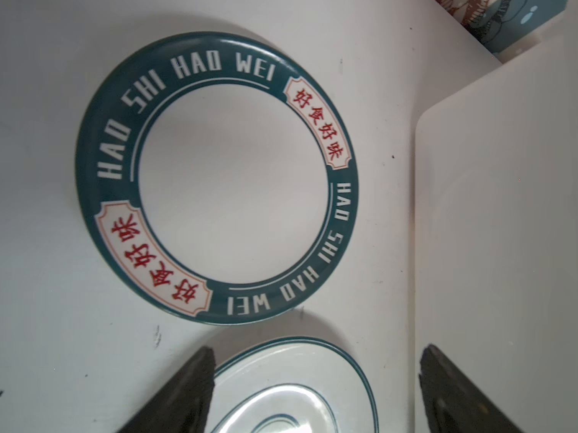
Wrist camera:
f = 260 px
Under 20 cm from the camera, pixel (106, 320)? (yes/no)
yes

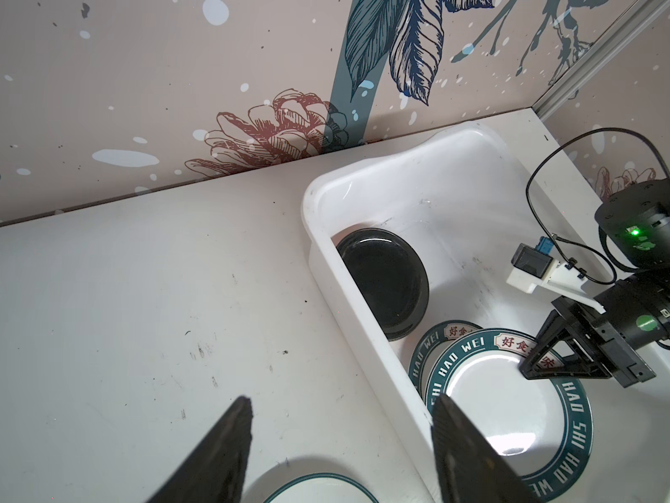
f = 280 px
Under 14 cm from the camera, pixel (185, 438)? (yes/no)
no

